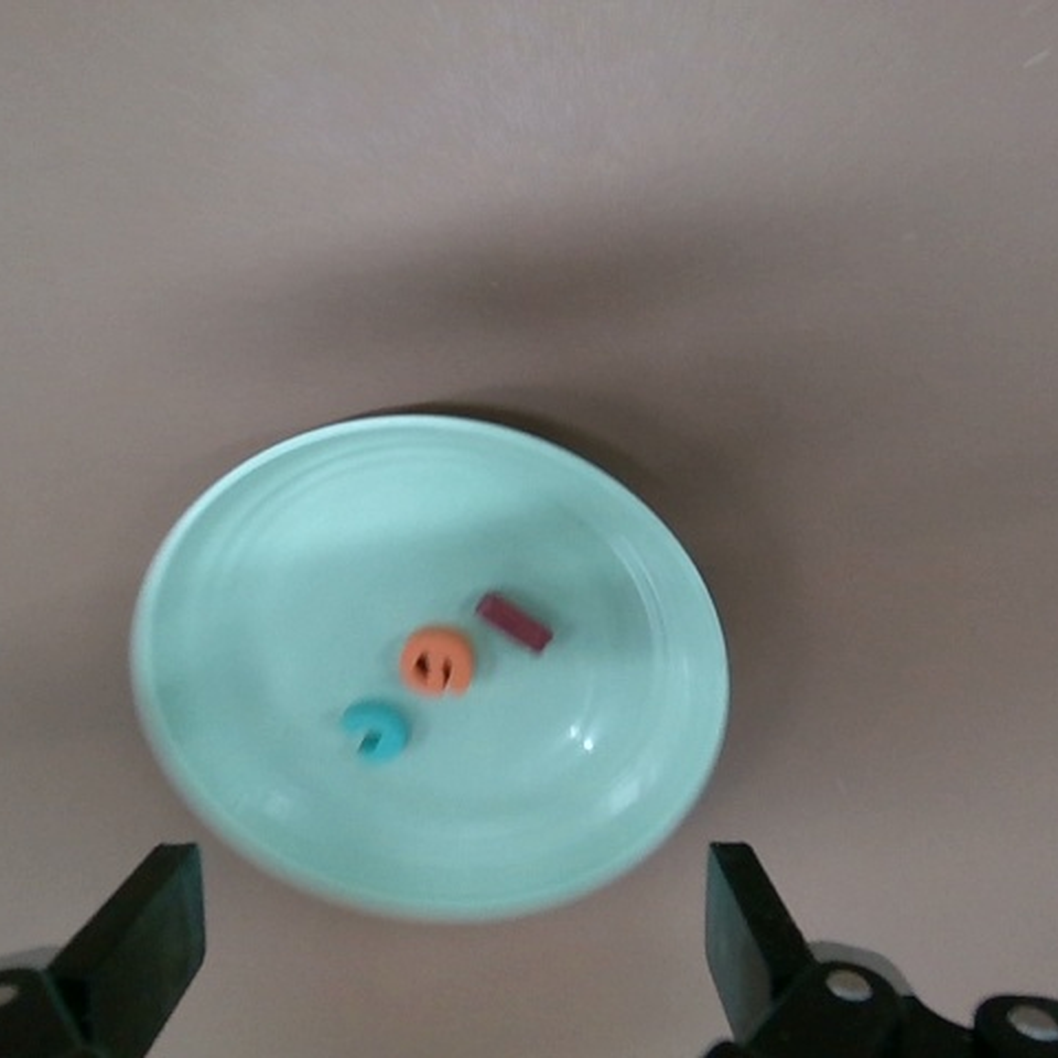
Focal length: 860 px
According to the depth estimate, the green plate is 31.2 centimetres from the camera.
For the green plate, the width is 19.8 centimetres.
